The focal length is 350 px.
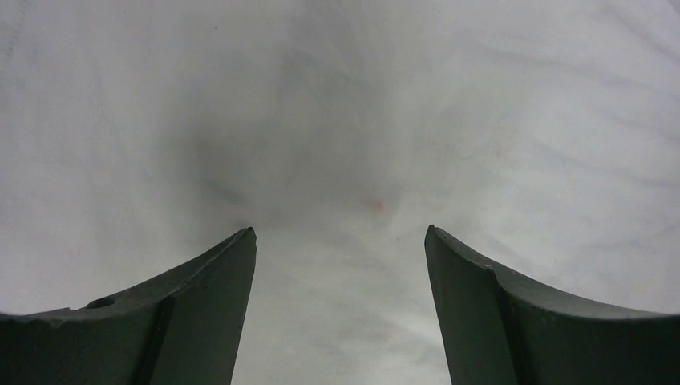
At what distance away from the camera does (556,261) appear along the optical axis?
8.67 inches

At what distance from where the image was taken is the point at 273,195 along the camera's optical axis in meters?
0.16

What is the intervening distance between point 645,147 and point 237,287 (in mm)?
251

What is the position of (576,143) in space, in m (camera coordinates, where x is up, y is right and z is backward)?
(0.029, 0.133, -0.198)

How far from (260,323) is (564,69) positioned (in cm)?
20.5

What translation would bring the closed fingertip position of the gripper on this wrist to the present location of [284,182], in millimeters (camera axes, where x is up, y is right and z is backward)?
(23, -25, -6)

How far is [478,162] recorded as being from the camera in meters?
0.18

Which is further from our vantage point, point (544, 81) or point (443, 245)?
point (544, 81)

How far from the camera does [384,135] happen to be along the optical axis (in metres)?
0.16

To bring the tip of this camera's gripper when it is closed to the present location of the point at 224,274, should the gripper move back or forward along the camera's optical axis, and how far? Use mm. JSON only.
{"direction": "back", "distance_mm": 43}

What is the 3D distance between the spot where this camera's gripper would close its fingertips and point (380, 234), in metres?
0.03

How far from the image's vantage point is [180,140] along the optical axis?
13.9cm

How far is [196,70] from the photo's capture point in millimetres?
134

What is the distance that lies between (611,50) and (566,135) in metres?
0.05

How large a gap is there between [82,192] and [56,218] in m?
0.01

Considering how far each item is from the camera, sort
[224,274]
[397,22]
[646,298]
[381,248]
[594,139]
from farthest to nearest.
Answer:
[646,298]
[594,139]
[381,248]
[397,22]
[224,274]

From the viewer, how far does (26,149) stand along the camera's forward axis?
0.12 meters

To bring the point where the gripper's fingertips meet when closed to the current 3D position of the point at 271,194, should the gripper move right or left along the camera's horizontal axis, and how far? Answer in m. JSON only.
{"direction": "left", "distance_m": 0.031}

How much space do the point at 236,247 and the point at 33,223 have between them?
0.276 feet

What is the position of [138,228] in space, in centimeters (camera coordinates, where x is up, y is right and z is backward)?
(-1.4, -8.6, -14.4)

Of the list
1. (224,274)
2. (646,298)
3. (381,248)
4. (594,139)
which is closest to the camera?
(224,274)

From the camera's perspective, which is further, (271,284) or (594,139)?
(594,139)

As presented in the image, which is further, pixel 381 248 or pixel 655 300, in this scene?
pixel 655 300

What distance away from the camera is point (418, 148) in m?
0.17

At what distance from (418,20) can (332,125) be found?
6.0 centimetres

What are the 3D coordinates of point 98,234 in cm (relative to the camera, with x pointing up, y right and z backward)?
(-1.6, -10.1, -14.0)

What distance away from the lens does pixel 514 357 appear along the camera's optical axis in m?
0.07
